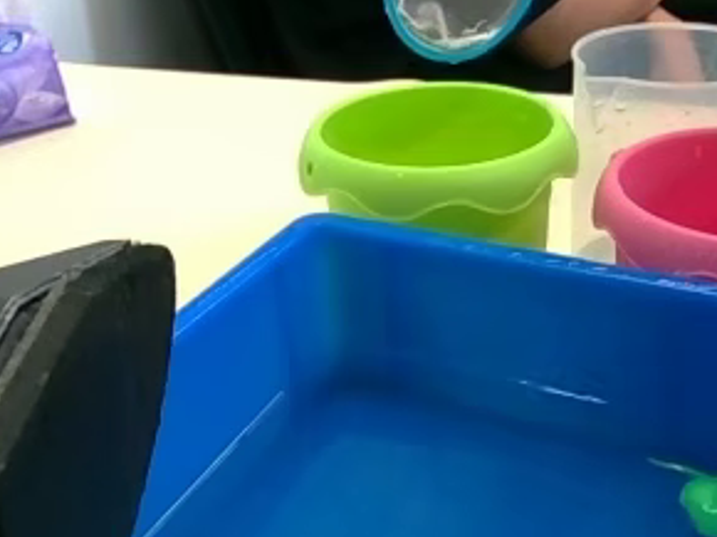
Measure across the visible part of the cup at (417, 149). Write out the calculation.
True size ≈ 11.0 cm
Edges: (311, 129), (563, 177)
Size in the image = √((563 - 311)² + (177 - 129)²) = 257 px
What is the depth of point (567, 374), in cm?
35.0
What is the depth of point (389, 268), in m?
0.36
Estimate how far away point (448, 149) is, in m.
0.46
